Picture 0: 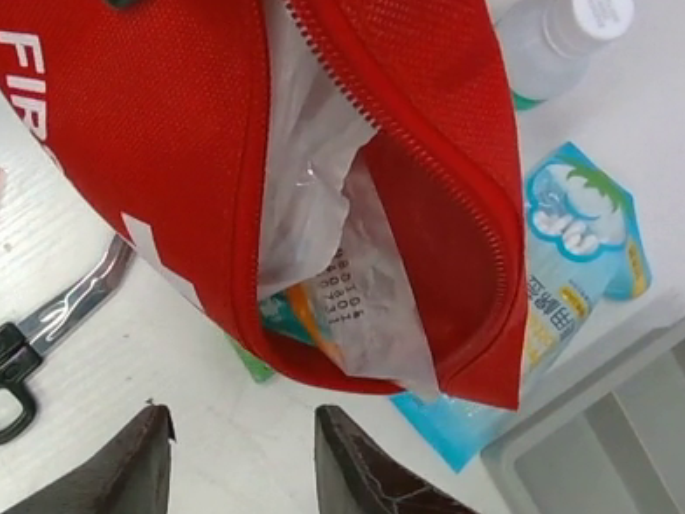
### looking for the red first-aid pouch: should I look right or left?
Left.

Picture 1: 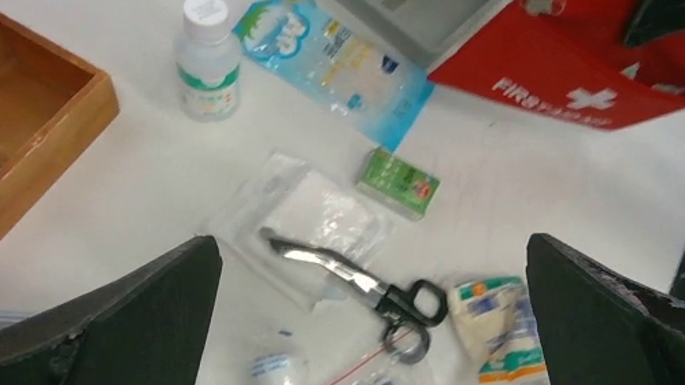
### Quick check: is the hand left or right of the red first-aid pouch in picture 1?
Left.

